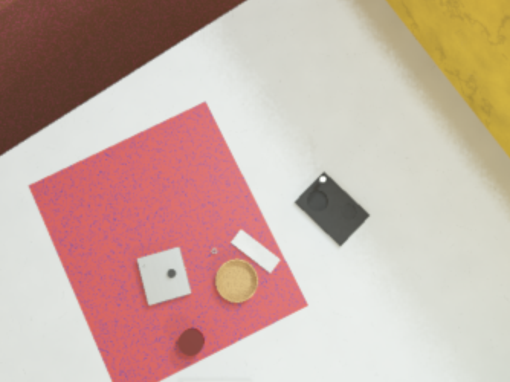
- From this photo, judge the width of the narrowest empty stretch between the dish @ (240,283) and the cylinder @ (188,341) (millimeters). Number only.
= 73
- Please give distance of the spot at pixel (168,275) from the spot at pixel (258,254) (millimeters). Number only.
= 168
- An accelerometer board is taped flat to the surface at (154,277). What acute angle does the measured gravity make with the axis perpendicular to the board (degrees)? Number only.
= 0
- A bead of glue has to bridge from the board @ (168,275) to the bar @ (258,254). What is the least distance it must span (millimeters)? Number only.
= 94
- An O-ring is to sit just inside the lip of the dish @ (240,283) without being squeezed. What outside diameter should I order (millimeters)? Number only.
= 71
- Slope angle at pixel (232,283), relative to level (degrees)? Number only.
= 2
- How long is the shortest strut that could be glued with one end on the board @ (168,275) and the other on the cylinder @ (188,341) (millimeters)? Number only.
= 58
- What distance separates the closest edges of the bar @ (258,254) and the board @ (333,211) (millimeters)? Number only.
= 95
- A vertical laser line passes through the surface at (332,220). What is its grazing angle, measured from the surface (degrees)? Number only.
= 90
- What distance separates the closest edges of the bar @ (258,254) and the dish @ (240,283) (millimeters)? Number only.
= 15
